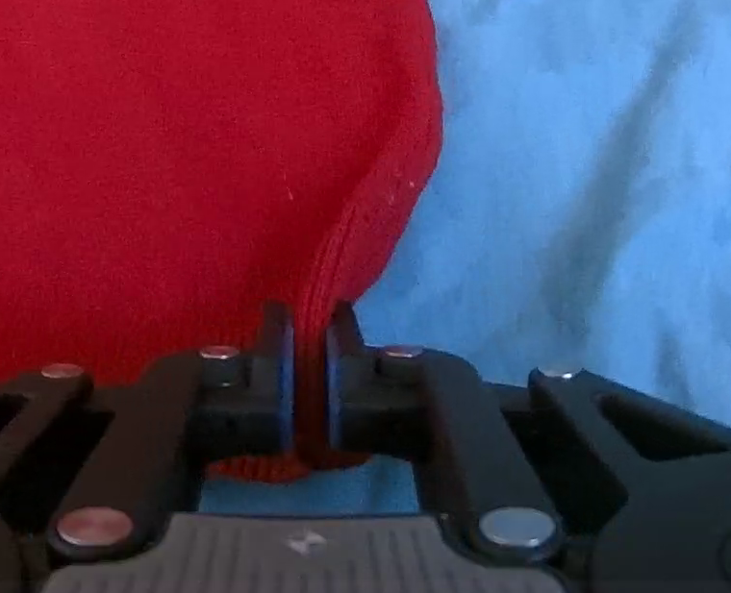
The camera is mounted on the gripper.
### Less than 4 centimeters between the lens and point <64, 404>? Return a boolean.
False

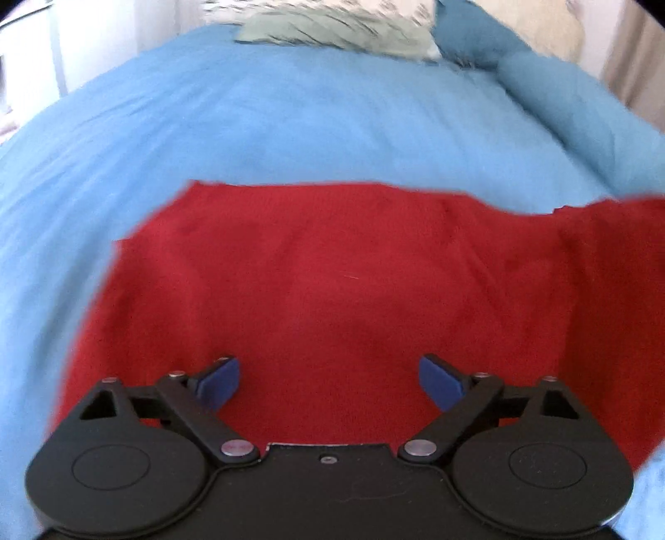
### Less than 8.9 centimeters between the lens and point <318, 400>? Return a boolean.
False

